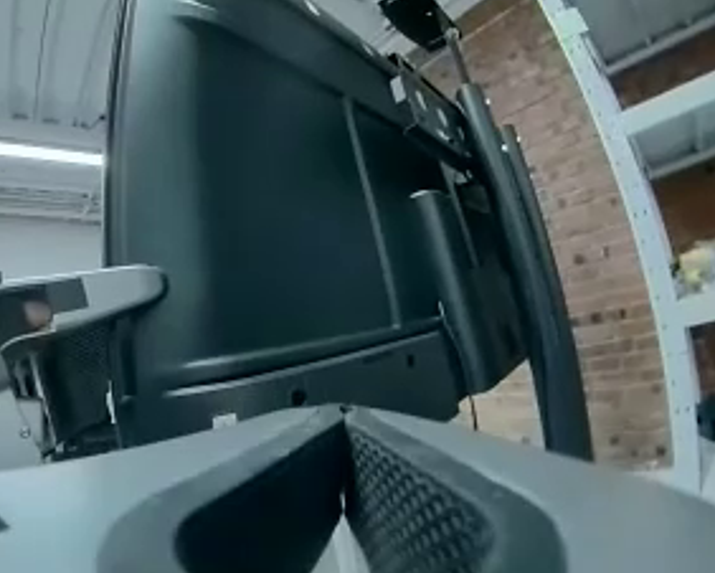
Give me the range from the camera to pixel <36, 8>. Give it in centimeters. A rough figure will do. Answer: 130
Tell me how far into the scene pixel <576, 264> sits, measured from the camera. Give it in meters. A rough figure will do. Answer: 1.38
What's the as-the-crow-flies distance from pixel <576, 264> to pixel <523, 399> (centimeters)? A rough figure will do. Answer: 61
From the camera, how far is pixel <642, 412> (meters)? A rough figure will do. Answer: 1.23
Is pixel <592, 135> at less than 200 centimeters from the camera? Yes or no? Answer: yes
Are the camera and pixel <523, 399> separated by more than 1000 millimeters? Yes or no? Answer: yes
